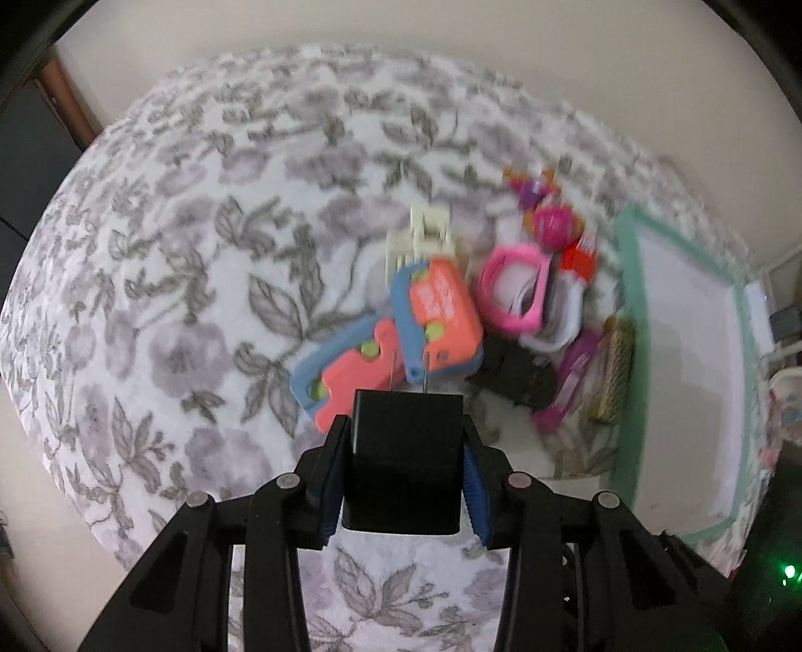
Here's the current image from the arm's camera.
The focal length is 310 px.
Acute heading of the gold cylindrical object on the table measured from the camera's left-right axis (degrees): 73°
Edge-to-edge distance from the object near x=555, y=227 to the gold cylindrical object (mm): 62 millimeters
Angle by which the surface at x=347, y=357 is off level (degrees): 5°
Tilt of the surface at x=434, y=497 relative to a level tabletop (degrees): 5°
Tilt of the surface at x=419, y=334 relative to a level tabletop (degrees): 24°
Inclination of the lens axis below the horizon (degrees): 74°
